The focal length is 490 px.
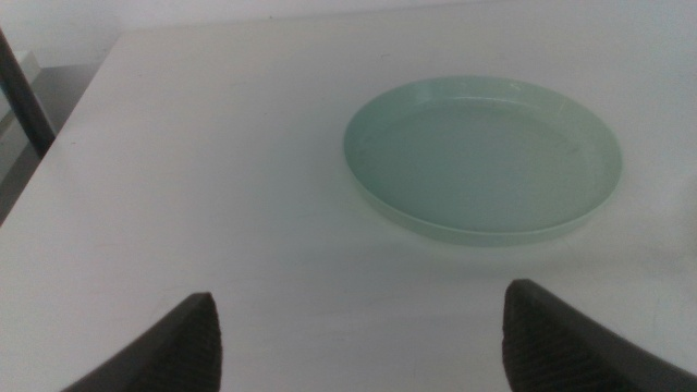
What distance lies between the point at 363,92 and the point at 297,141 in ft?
0.299

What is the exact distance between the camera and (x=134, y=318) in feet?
0.896

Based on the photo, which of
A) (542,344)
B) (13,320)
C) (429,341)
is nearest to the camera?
(542,344)

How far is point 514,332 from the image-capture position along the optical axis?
0.111 m

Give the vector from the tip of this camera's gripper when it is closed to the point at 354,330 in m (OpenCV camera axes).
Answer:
(-0.001, 0.040, 0.140)

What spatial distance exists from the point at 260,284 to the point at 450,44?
0.345 metres

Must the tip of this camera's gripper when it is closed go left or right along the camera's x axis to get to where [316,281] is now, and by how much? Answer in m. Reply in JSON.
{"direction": "left", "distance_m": 0.023}

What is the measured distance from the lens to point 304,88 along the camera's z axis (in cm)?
45.7

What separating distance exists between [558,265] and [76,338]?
26.9cm

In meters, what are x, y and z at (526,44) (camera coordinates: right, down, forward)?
(0.182, -0.155, 0.505)

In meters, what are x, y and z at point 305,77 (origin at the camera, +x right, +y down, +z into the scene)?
(-0.041, -0.114, 0.473)

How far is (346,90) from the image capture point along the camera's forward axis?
450 mm

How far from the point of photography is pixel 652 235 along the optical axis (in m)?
0.298

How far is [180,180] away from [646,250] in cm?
31.0

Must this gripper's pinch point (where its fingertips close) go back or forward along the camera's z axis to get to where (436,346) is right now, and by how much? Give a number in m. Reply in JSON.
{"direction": "forward", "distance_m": 0.130}

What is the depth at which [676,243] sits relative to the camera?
0.293 meters

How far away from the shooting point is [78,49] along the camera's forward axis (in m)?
0.590

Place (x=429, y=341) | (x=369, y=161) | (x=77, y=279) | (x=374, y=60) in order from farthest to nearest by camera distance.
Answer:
(x=374, y=60) > (x=369, y=161) > (x=77, y=279) > (x=429, y=341)

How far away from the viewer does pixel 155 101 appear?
17.75 inches

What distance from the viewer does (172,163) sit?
38.1cm

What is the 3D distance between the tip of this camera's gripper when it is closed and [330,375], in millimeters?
135

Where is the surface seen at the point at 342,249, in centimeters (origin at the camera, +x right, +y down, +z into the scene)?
(-0.4, 3.3, 30.4)

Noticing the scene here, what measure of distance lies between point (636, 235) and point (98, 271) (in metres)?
0.326

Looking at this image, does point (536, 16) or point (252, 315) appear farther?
point (536, 16)

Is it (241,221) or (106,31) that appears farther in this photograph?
(106,31)

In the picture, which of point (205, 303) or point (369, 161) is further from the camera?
point (369, 161)

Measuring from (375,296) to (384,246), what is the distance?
0.039m
